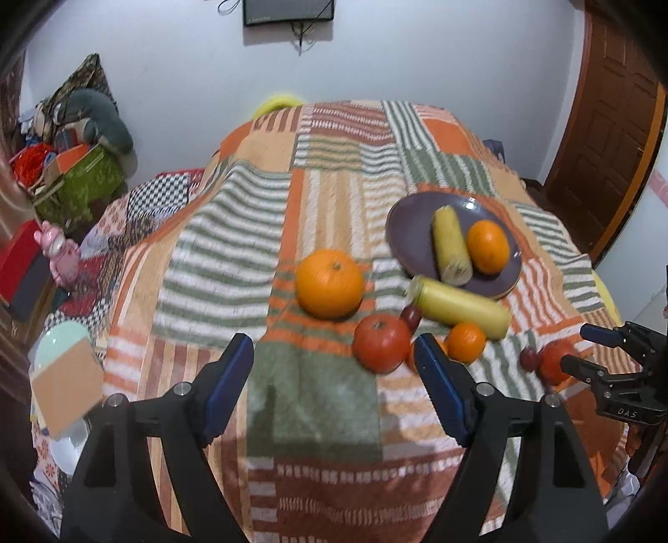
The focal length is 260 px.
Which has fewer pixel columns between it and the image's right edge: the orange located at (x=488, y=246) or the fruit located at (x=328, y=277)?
the orange
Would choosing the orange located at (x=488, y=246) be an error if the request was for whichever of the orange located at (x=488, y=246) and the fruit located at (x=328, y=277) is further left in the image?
yes
